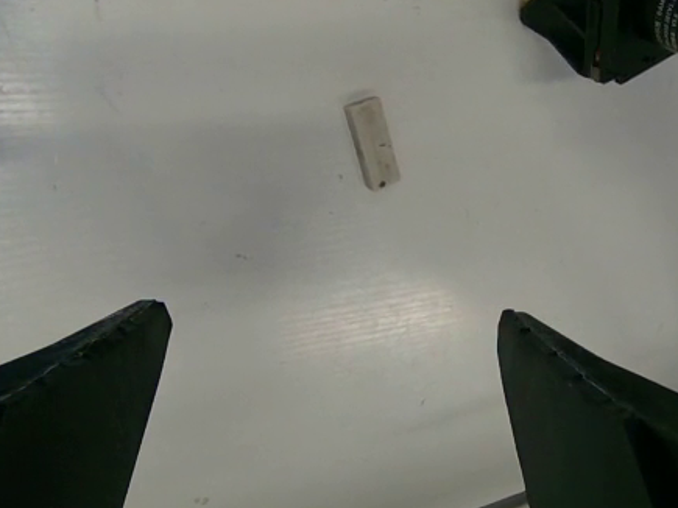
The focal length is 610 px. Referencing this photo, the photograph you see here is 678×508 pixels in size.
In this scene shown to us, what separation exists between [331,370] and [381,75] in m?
0.191

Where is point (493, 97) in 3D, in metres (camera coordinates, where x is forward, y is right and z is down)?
(0.408, 0.104, -0.105)

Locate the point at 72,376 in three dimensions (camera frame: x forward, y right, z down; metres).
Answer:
(0.103, -0.045, 0.020)

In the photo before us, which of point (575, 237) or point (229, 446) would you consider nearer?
point (229, 446)

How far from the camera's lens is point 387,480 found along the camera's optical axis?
44.7cm

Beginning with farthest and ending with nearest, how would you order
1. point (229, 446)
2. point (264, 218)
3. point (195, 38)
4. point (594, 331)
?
point (594, 331), point (229, 446), point (264, 218), point (195, 38)

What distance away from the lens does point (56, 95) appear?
307 mm

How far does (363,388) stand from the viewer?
1.379 feet

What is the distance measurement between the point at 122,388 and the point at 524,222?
0.368m

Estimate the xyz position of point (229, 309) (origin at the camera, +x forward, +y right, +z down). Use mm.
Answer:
(369, -65, 33)

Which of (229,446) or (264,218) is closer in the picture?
(264,218)

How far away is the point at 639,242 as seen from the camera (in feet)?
1.624

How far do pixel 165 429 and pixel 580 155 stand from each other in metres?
0.344

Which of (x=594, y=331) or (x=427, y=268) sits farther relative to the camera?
(x=594, y=331)

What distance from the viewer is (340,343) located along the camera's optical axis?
15.93 inches

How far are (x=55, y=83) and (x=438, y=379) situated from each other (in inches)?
12.21

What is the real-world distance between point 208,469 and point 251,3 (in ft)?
0.919

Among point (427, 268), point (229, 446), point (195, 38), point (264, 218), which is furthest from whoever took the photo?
point (427, 268)

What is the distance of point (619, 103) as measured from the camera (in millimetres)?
453

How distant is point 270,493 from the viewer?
410mm

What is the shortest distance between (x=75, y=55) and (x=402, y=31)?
7.33 inches

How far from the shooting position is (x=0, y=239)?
1.023 feet

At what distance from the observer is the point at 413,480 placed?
458mm
